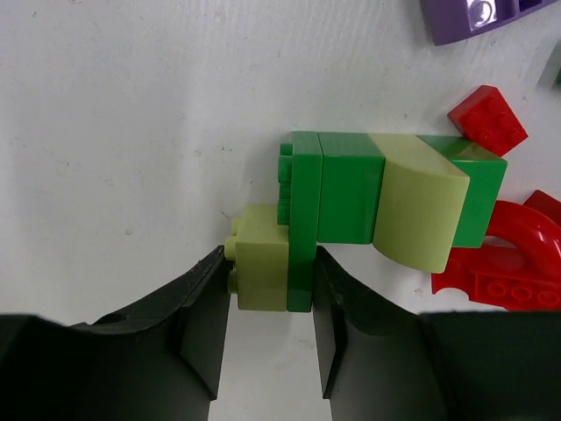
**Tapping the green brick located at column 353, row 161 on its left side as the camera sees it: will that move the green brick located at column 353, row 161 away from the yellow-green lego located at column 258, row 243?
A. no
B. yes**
B

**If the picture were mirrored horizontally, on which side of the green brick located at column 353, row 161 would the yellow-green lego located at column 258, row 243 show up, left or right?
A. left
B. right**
B

